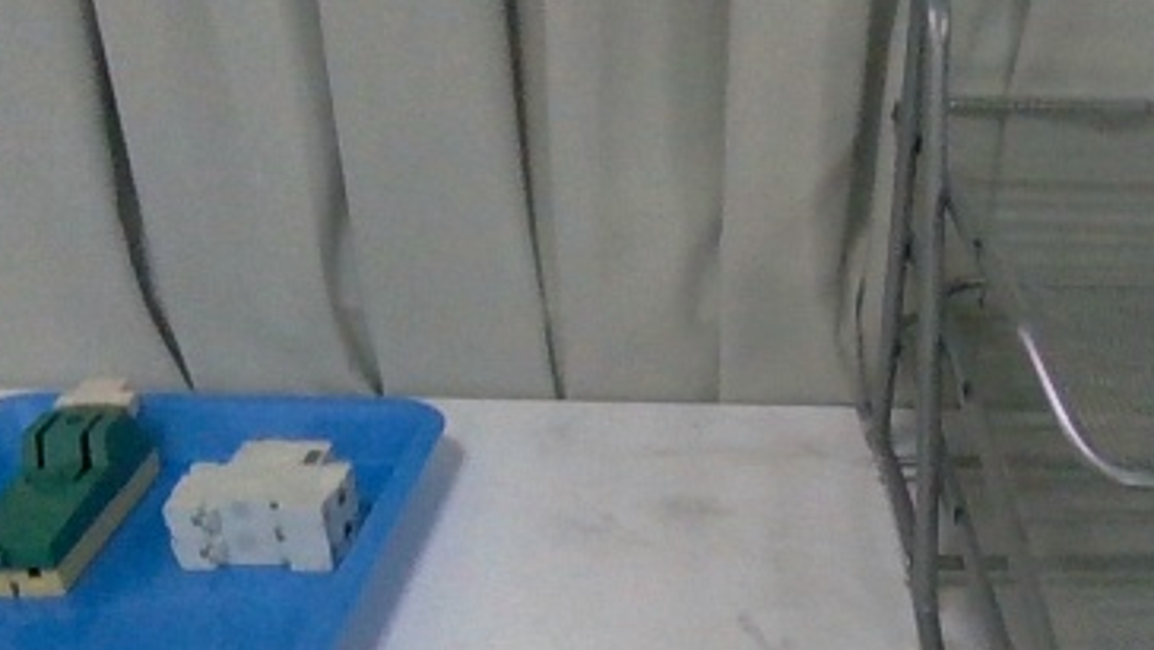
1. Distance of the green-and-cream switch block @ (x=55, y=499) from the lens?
571 mm
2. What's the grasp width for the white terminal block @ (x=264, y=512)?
81 mm
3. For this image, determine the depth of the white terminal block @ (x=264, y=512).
560 mm
